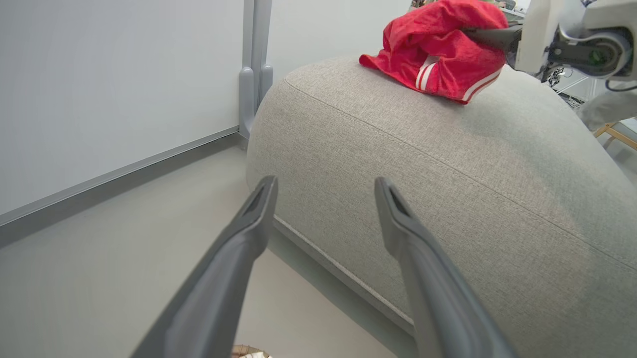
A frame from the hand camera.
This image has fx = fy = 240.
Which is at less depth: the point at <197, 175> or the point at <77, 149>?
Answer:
point at <77, 149>
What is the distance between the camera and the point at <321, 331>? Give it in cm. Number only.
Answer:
39.4
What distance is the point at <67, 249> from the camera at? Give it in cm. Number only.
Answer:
39.0
